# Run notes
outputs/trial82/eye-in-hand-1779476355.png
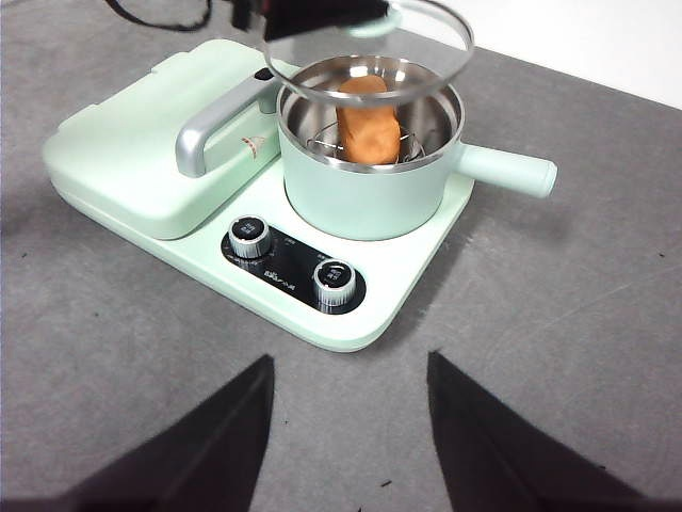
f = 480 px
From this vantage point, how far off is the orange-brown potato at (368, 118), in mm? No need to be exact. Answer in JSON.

{"answer_mm": 397}

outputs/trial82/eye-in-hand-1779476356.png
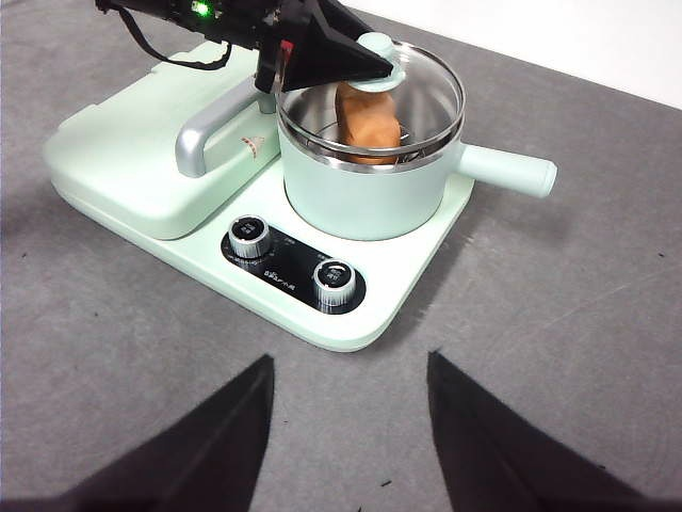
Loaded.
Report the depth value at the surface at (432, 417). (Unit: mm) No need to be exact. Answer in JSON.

{"answer_mm": 114}

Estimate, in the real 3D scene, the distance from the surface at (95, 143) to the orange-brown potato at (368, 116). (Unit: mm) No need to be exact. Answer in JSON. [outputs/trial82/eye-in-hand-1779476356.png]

{"answer_mm": 249}

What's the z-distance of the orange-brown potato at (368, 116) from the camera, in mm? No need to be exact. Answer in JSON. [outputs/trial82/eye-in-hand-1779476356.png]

{"answer_mm": 396}

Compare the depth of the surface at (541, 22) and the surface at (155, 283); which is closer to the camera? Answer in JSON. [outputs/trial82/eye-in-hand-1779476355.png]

{"answer": "surface at (155, 283)"}

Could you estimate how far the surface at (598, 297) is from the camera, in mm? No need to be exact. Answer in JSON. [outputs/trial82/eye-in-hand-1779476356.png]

{"answer_mm": 459}

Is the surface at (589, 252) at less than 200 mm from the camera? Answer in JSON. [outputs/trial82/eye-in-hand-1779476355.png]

{"answer": false}

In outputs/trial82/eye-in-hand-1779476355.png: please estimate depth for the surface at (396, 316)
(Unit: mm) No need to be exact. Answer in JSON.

{"answer_mm": 439}

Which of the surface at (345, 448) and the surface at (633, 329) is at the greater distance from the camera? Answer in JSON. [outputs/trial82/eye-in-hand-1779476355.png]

{"answer": "surface at (633, 329)"}

